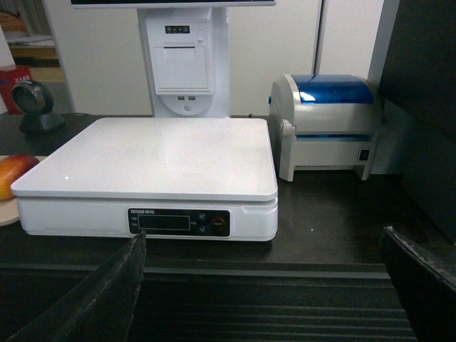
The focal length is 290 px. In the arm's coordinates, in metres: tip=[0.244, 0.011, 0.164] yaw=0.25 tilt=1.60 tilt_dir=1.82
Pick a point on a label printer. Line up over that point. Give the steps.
Label printer: at (331, 125)
Where the gripper would land: below the picture
Error right in the picture ≈ 0.151 m
Error up in the picture ≈ 0.396 m
Picture right, in the arm's axes = (cos(yaw), sin(yaw)) = (cos(0.25), sin(0.25)) = (0.969, 0.247)
Picture up, in the arm's axes = (-sin(yaw), cos(yaw)) = (-0.247, 0.969)
Move = error right × picture right + error up × picture up = 0.151 × (0.969, 0.247) + 0.396 × (-0.247, 0.969) = (0.049, 0.421) m
Goal = tip + move = (0.244, 0.011) + (0.049, 0.421) = (0.293, 0.432) m
Length of the move = √(0.049² + 0.421²) = 0.424 m
Lined up before moving (within 0.02 m)? 0.424 ≥ 0.02, so no
